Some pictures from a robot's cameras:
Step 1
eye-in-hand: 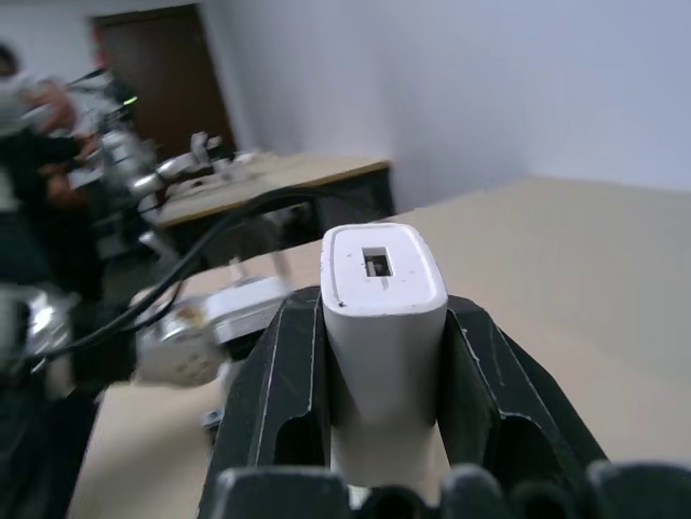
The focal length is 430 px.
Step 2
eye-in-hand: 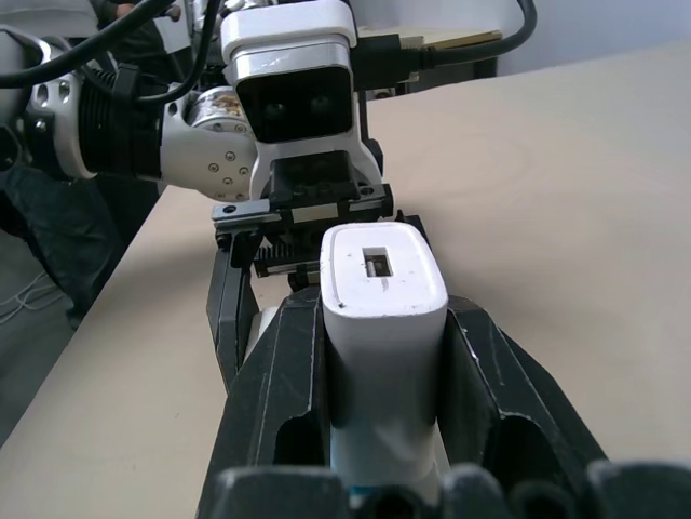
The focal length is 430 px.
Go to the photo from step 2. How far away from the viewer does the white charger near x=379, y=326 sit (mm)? About 70 mm.
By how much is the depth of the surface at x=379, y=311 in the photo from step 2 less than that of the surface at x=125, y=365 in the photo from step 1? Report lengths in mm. 220 mm.
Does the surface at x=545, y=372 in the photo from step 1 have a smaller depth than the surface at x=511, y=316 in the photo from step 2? Yes.
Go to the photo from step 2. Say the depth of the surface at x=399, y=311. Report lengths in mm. About 70 mm.
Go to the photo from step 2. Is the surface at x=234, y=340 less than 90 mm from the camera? No.
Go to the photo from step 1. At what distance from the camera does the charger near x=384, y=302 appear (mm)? About 71 mm.
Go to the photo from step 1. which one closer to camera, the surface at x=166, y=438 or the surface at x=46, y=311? The surface at x=46, y=311.
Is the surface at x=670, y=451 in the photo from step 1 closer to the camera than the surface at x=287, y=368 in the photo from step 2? No.
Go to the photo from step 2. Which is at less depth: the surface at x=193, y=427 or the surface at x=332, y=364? The surface at x=332, y=364.
